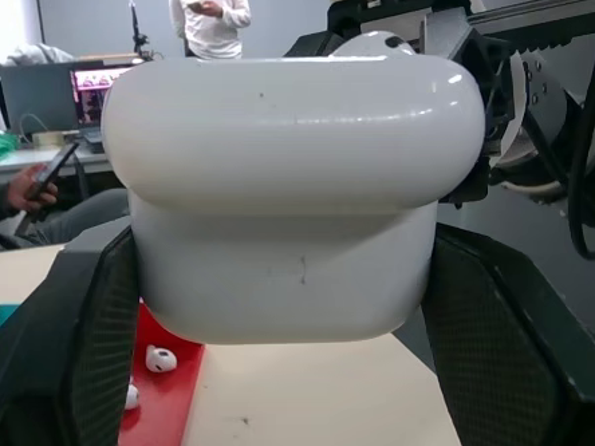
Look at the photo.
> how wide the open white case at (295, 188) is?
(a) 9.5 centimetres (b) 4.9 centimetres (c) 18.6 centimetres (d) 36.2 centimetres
b
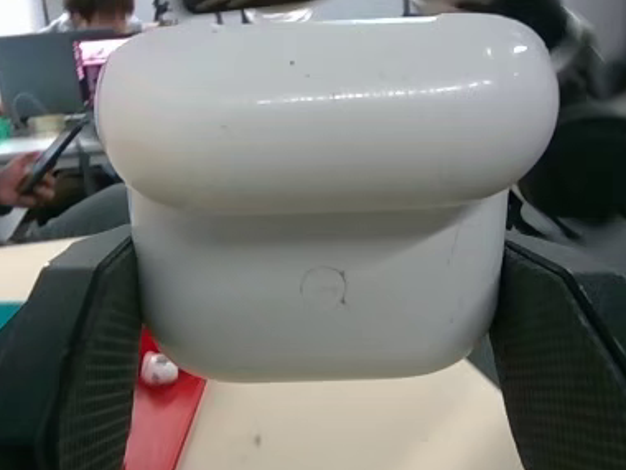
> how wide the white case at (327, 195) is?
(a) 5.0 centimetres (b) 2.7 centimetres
a
